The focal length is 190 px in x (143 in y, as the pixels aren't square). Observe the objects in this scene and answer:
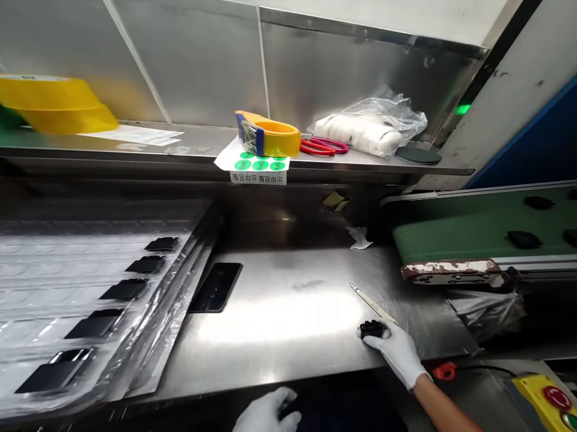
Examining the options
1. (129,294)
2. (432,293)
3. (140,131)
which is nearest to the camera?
(129,294)

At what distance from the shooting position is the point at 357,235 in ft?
2.132

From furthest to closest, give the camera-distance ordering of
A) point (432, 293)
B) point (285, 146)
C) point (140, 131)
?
point (432, 293) → point (140, 131) → point (285, 146)

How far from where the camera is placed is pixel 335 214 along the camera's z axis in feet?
2.341

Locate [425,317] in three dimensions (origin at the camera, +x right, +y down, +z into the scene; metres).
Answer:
(0.361, 0.357, 0.443)

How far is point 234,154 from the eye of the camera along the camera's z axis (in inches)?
13.62

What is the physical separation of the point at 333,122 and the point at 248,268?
0.563 meters

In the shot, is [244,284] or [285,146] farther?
[244,284]

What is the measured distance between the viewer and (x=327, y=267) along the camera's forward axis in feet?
1.910

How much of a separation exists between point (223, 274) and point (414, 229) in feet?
2.242

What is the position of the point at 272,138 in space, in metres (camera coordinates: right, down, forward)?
(-0.024, -0.169, 0.326)

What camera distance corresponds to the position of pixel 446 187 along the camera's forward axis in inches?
26.05

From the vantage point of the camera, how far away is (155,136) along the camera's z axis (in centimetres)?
41.7

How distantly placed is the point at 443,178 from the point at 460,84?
0.398 m

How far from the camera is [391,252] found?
598 millimetres

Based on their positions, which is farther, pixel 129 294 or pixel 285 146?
pixel 129 294

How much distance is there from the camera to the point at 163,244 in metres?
0.499

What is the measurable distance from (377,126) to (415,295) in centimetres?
59.9

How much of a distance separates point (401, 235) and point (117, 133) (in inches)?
27.55

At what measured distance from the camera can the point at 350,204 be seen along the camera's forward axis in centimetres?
68.8

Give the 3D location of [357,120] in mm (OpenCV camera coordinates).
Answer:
(151, -277, 395)

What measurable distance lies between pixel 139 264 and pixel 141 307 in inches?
4.30

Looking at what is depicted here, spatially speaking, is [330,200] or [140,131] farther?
[330,200]
